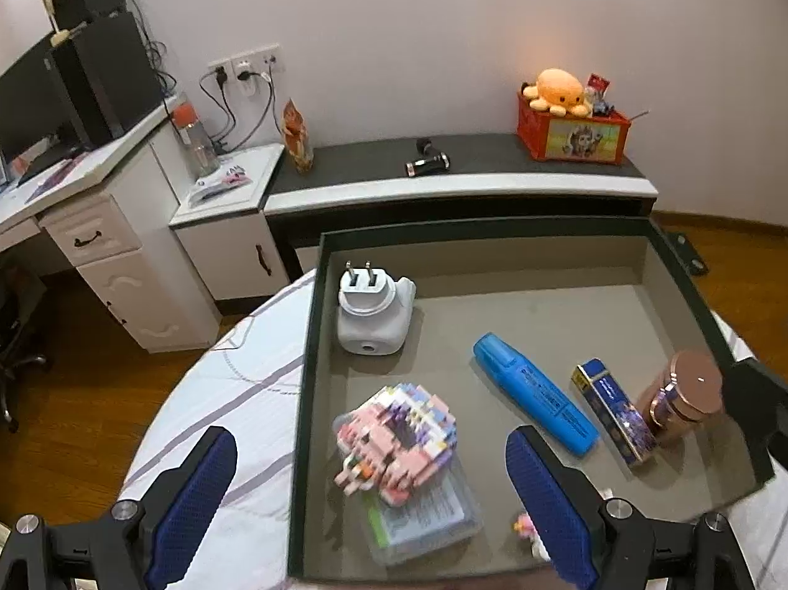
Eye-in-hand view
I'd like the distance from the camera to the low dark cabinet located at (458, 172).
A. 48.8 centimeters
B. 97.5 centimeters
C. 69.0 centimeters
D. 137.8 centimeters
B
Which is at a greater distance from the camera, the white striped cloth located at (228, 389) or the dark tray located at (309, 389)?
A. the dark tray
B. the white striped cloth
B
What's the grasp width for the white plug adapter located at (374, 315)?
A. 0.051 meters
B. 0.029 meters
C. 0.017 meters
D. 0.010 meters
A
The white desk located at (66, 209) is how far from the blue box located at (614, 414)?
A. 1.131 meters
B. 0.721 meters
A
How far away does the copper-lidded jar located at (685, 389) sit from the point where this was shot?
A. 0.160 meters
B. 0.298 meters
A
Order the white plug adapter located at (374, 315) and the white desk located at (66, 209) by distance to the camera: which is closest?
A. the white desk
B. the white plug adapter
B
